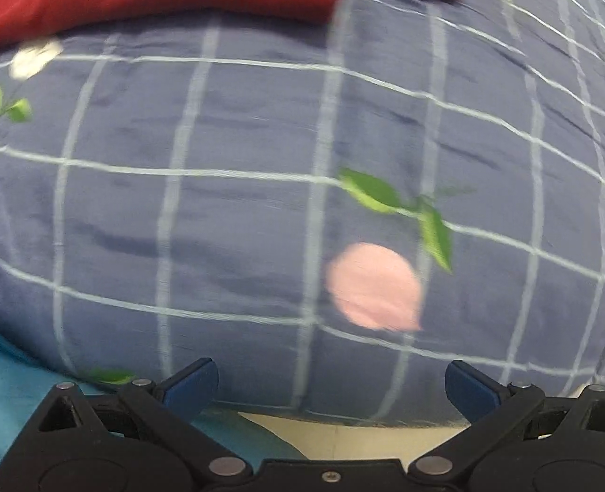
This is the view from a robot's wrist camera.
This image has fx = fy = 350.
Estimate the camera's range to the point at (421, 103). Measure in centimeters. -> 18.2
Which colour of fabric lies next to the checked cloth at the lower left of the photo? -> Teal blue fabric
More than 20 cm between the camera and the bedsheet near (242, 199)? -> Nope
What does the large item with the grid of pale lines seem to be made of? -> It seems to be made of soft woven fabric.
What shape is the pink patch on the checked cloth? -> It is roughly round, with a small point at the lower right.
